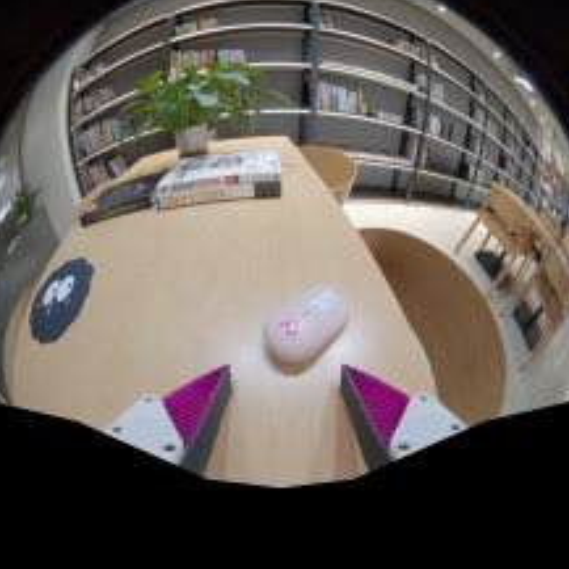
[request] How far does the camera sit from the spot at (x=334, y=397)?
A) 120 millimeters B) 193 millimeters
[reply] B)
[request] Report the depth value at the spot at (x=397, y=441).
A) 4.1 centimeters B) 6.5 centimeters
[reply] B)
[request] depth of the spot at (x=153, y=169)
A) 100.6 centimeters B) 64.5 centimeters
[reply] B)
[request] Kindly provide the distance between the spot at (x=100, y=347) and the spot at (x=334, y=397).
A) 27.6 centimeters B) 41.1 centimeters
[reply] A)
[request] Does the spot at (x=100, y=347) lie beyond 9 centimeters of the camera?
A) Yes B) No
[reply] A)
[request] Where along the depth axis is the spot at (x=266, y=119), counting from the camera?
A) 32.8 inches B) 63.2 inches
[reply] B)
